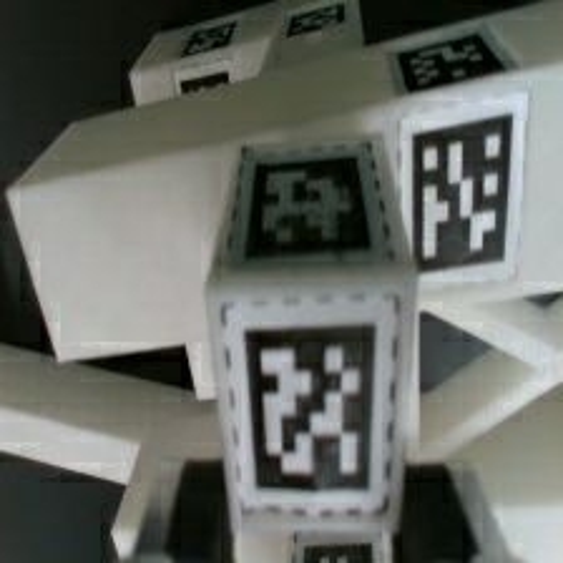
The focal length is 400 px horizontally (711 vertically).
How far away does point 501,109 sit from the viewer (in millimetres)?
82

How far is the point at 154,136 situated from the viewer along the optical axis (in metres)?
0.102

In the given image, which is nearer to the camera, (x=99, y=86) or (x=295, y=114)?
(x=295, y=114)

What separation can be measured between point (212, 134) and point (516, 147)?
0.222 feet

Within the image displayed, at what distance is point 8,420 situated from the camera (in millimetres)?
215

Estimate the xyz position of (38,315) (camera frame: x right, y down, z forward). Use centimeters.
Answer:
(-14.8, 1.3, 24.0)

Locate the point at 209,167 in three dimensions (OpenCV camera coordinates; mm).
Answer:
(-18, -14, 93)

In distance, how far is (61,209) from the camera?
10.1 centimetres

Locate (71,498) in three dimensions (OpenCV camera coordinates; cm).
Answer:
(-15.3, 8.9, 28.5)

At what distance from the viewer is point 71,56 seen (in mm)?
193

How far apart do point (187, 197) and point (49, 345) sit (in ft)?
0.645

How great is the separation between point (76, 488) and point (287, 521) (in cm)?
26.8

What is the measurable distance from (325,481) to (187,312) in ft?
0.178

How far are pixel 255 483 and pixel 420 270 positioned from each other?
0.052 m

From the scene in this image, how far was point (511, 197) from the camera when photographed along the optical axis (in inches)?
3.44

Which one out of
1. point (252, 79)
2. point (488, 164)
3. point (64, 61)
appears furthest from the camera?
point (64, 61)

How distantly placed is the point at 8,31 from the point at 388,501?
0.216 meters

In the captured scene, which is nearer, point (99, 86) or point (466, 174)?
point (466, 174)

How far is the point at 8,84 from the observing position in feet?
0.655

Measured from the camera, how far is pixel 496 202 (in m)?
0.088

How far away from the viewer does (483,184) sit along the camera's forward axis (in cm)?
8.7

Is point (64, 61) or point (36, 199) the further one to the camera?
point (64, 61)

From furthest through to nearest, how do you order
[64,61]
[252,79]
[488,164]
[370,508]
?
1. [64,61]
2. [252,79]
3. [488,164]
4. [370,508]
